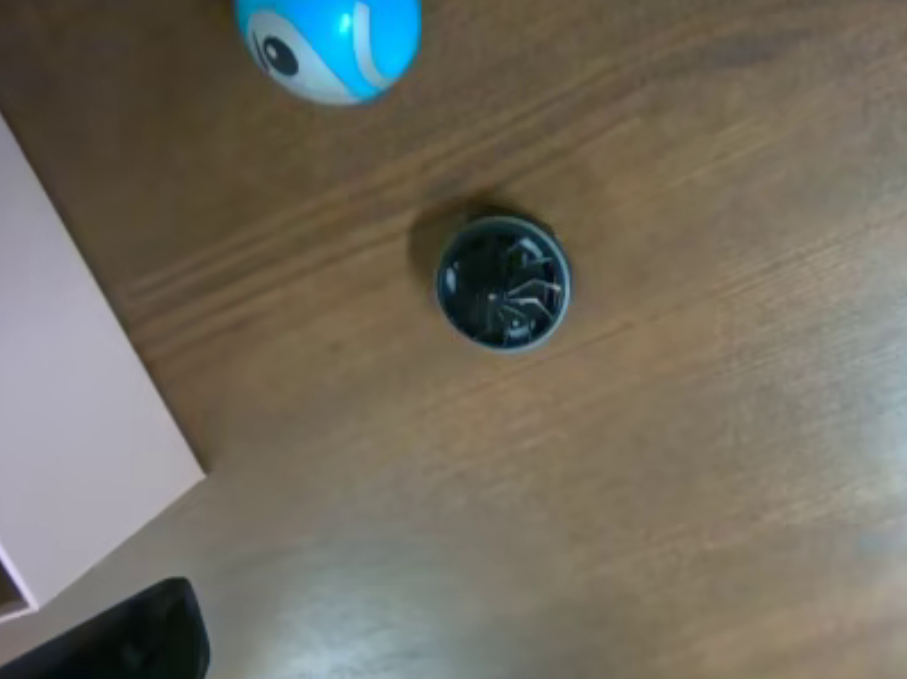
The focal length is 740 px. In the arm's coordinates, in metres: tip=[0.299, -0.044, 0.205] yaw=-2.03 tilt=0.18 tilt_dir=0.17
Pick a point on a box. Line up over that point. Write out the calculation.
Box: at (44, 463)
Going straight down, the gripper lands at: (620, 285)
Offset right in the image ≈ -0.204 m
Offset up in the image ≈ -0.055 m
Image right, in the arm's axes = (cos(yaw), sin(yaw)) = (cos(-2.03), sin(-2.03)) = (-0.443, -0.896)
Image up, in the arm's axes = (-sin(yaw), cos(yaw)) = (0.896, -0.443)
Move = offset right × image right + offset up × image up = -0.204 × (-0.443, -0.896) + (-0.055) × (0.896, -0.443) = (0.041, 0.207) m
New position = tip + move = (0.299, -0.044) + (0.041, 0.207) = (0.340, 0.163) m
Distance to move = √(0.041² + 0.207²) = 0.211 m
Lined up before the move (within 0.02 m)? 0.211 ≥ 0.02, so no
